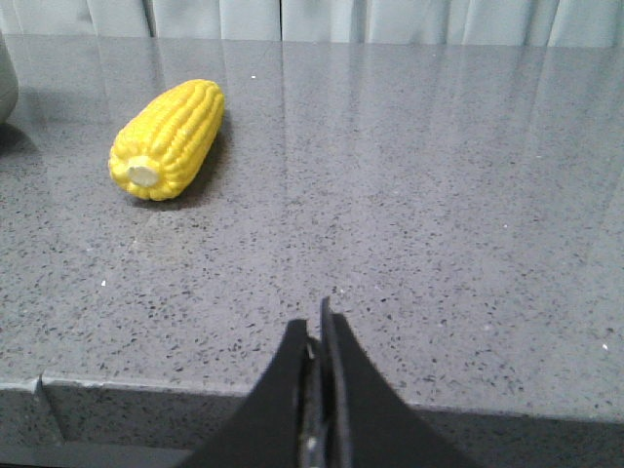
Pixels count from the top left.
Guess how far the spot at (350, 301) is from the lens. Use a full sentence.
The distance from the camera to the spot at (350, 301) comes out to 23 centimetres.
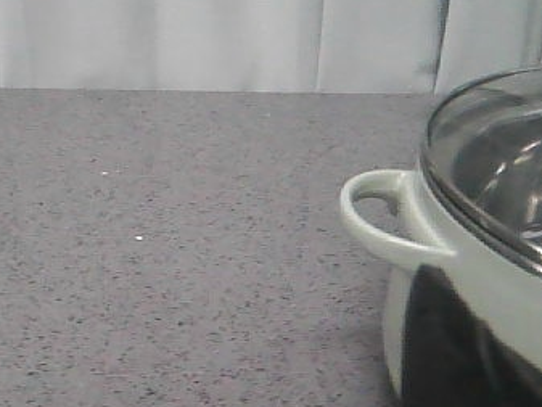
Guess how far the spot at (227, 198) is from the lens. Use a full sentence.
The distance from the camera to the spot at (227, 198) comes out to 61 centimetres.
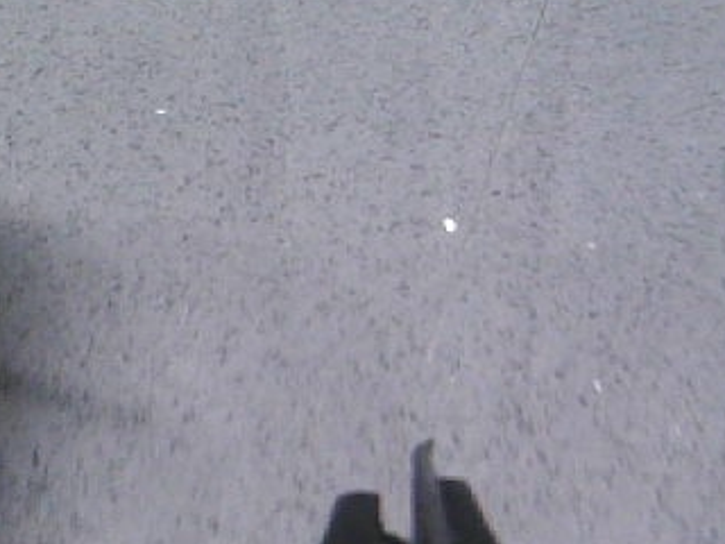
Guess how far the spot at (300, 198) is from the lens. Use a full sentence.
The distance from the camera to the spot at (300, 198) comes out to 48 centimetres.
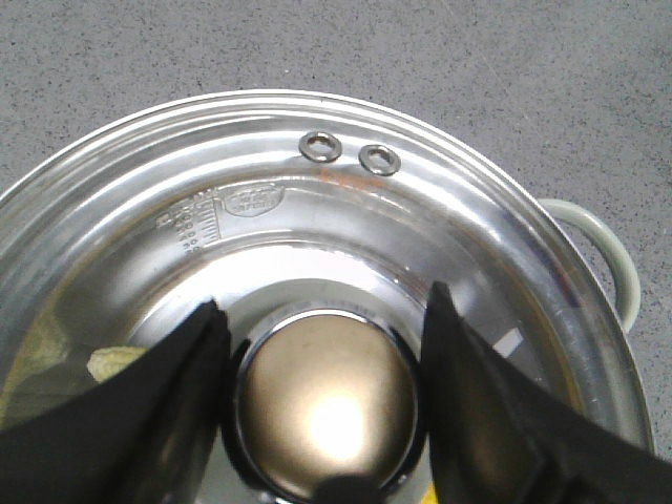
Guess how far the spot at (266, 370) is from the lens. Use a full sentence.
The distance from the camera to the spot at (266, 370) comes out to 11 centimetres.
